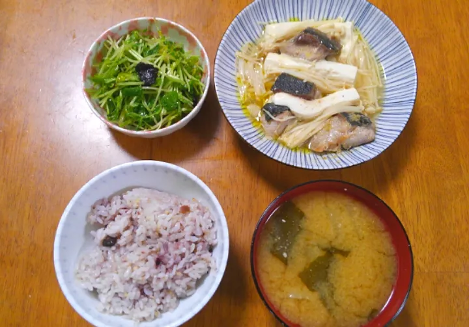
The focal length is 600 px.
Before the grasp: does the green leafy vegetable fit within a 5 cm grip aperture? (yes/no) no
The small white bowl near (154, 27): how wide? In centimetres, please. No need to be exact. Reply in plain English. Best guess: 10 cm.
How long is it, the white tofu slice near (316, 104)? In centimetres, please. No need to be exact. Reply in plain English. 7 cm or so.
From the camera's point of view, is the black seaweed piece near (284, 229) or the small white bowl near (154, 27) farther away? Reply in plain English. the small white bowl
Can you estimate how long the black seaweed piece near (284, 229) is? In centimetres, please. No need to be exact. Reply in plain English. It comes to about 4 cm.
